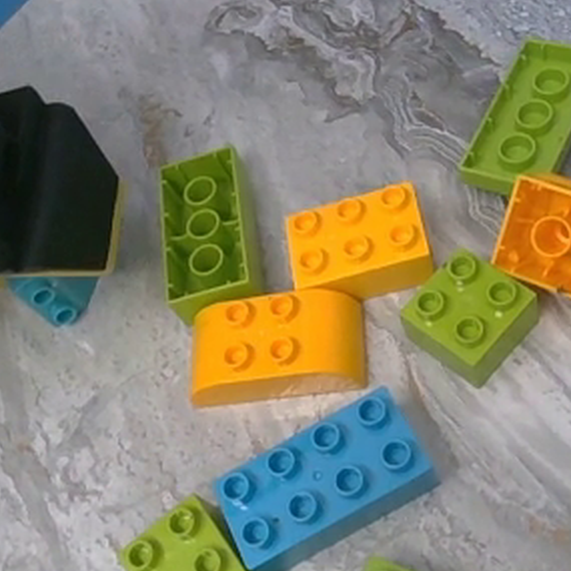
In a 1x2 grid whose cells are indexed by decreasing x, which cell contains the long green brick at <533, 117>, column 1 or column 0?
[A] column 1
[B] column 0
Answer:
[B] column 0
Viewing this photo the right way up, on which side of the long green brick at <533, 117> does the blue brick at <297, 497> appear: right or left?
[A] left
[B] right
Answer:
[A] left
